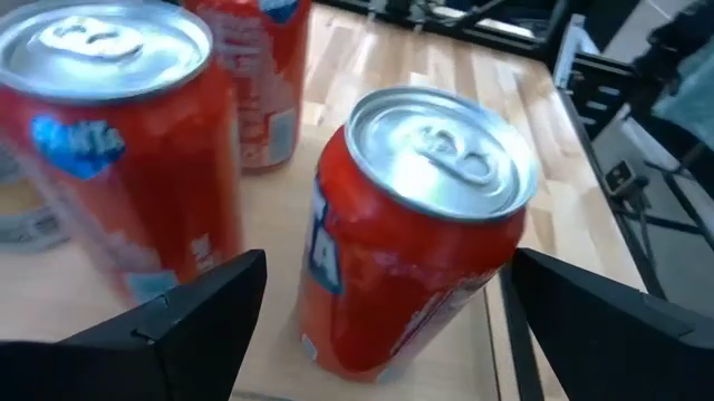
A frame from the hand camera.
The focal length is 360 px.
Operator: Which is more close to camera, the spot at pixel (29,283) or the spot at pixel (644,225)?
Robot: the spot at pixel (29,283)
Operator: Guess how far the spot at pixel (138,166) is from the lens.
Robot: roughly 99 millimeters
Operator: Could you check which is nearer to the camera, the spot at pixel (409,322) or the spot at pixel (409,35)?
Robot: the spot at pixel (409,322)
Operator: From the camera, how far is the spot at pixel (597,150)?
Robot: roughly 629 millimeters
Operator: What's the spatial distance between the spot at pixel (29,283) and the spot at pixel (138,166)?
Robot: roughly 127 millimeters
